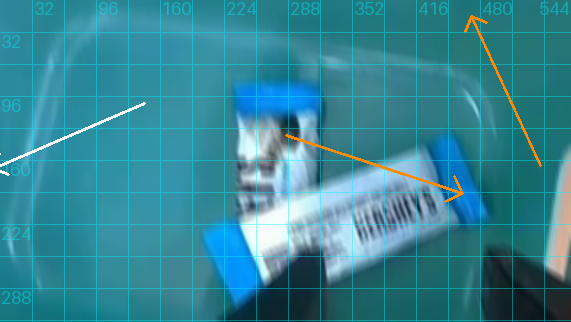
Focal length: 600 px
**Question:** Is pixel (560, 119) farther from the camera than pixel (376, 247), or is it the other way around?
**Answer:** Pixel (376, 247).

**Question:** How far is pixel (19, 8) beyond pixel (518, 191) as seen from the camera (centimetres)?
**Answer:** About 3.3 cm.

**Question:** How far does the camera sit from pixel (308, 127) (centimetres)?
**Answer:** About 21.0 cm.

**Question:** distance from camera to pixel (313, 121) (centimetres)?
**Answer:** About 21.2 cm.

